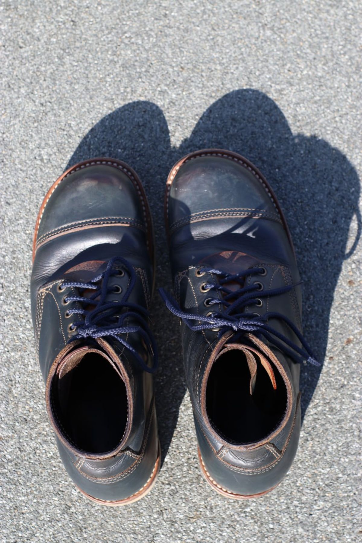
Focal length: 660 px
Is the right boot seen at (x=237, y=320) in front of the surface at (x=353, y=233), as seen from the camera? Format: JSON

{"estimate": true}

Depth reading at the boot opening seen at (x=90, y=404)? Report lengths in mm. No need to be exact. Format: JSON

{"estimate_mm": 535}

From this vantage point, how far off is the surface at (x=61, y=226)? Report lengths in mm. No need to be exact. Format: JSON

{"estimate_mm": 577}

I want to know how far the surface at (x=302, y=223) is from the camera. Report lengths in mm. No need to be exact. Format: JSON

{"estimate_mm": 603}

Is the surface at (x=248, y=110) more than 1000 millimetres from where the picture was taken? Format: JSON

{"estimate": false}

